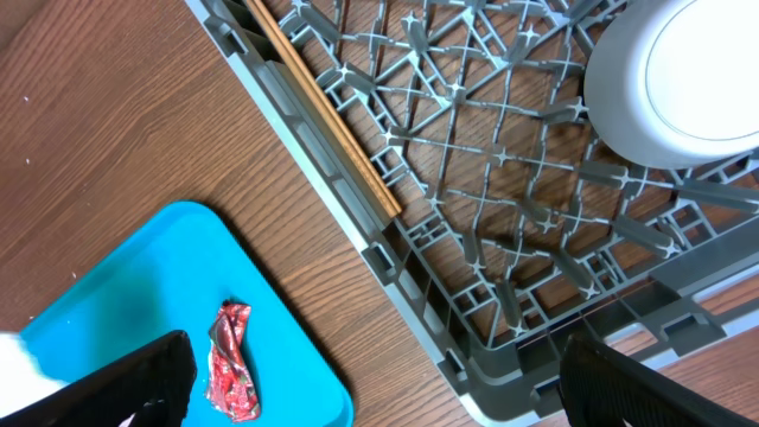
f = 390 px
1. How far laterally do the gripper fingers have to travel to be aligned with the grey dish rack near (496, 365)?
9.9 cm right.
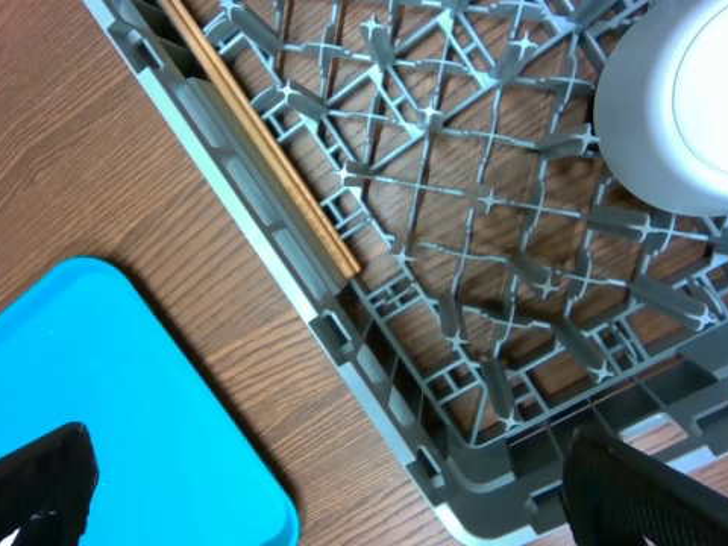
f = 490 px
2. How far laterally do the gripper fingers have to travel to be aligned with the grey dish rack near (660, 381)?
20.7 cm right.
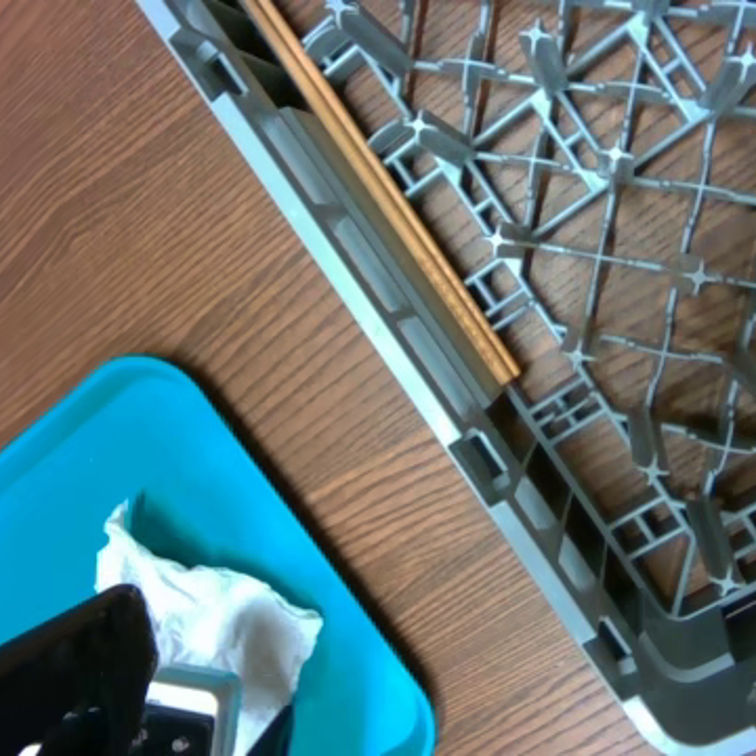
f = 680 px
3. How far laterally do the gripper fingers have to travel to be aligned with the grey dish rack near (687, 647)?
9.9 cm right.
